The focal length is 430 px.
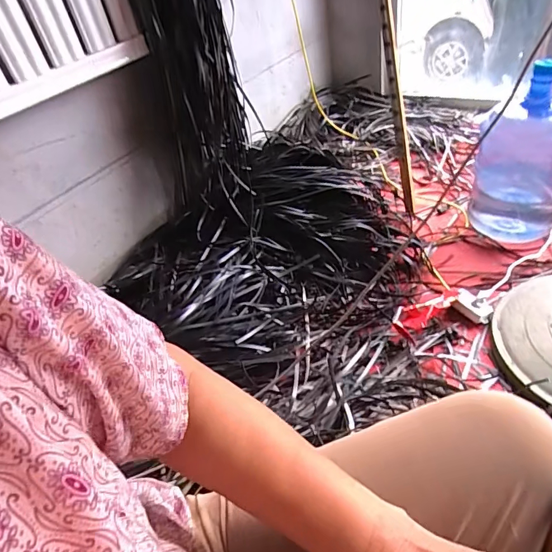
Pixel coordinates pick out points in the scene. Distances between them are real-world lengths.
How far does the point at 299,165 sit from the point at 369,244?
39.3 cm

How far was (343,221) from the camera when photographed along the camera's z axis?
4.251 ft

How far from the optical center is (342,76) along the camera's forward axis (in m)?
2.33

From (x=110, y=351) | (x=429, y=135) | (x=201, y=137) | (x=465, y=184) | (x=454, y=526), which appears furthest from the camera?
(x=429, y=135)

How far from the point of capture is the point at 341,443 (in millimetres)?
433

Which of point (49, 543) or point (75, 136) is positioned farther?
point (75, 136)

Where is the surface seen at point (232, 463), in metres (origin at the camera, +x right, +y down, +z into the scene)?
(-0.032, 0.140, 0.321)

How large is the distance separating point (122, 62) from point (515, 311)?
1.21 meters

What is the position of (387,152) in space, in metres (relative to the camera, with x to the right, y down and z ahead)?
(0.462, -0.509, 1.734)

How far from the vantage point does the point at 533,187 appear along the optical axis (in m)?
1.22

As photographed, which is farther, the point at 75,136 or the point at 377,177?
the point at 377,177

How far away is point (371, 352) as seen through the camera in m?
1.02

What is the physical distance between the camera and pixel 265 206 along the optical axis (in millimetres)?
1354

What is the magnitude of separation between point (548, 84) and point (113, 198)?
1.24 metres

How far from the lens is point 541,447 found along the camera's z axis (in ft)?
1.18

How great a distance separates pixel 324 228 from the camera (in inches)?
51.60

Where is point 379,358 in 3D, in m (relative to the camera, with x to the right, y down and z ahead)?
(0.247, 0.196, 1.005)

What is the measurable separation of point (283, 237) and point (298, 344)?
14.04 inches

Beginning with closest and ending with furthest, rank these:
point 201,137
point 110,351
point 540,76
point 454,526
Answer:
point 110,351 → point 454,526 → point 540,76 → point 201,137

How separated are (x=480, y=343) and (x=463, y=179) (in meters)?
0.79

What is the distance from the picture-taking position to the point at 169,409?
291 mm

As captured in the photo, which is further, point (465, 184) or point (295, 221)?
point (465, 184)

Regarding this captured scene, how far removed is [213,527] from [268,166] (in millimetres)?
1232
